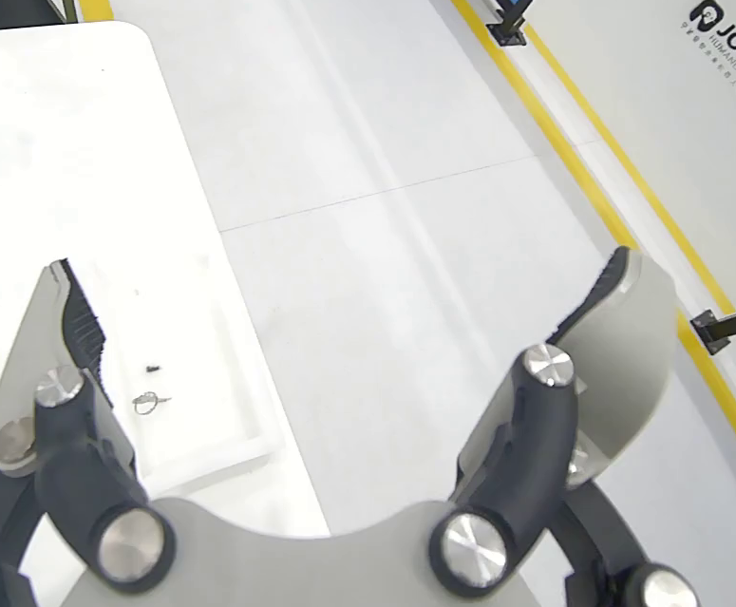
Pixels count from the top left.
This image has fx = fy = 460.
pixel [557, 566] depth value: 1.287 m
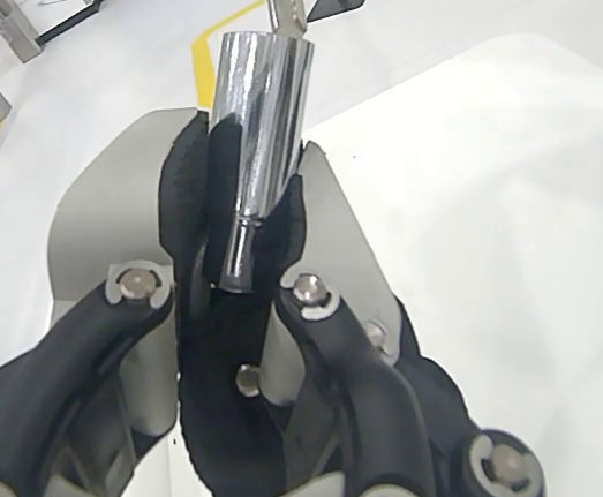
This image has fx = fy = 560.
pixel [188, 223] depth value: 0.105 m
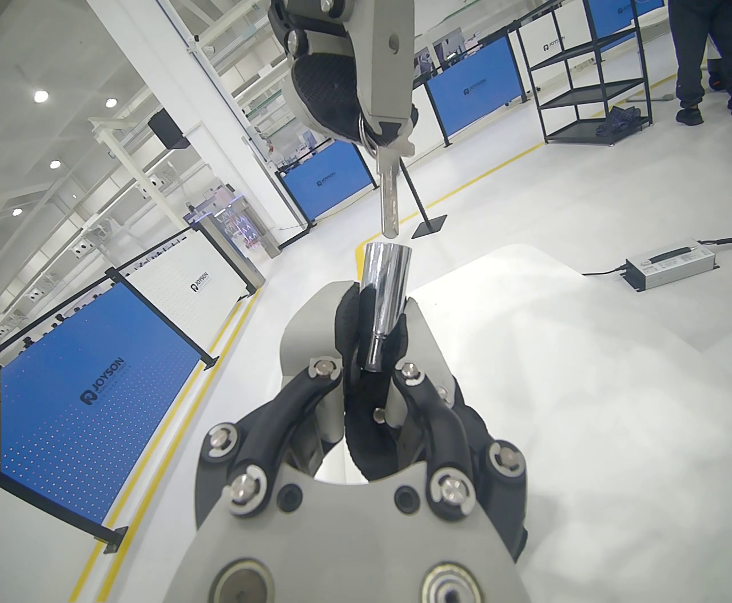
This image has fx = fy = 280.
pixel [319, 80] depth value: 0.108 m
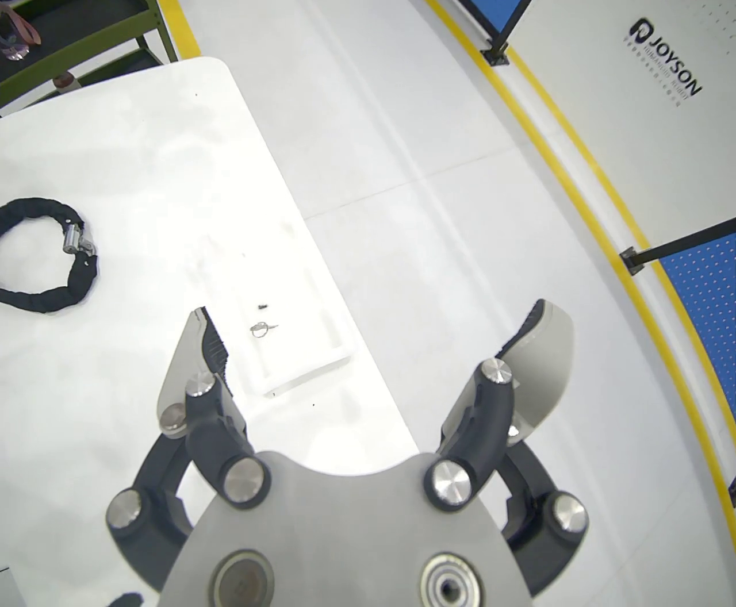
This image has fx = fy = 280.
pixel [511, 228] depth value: 1.341 m
